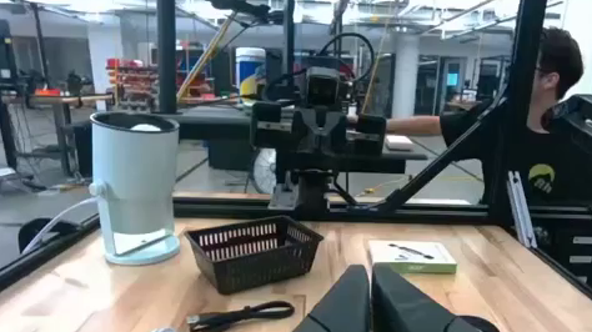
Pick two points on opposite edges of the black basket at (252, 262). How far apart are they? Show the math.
Physical size ≈ 13.7 cm
Edge pixels: (198, 264), (317, 244)
Size in pixels = sqrt((317 - 198)^2 + (264 - 244)^2) = 121 px
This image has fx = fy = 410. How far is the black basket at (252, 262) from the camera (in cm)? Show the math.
Distance from the camera = focal length * physical size / size in pixels = 410 * 13.7 / 121 = 46.4 cm
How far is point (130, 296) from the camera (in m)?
0.40
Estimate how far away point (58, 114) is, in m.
3.60
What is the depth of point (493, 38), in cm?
342.1
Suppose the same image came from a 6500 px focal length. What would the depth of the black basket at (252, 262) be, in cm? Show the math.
Distance from the camera = focal length * physical size / size in pixels = 6500 * 13.7 / 121 = 736.0 cm
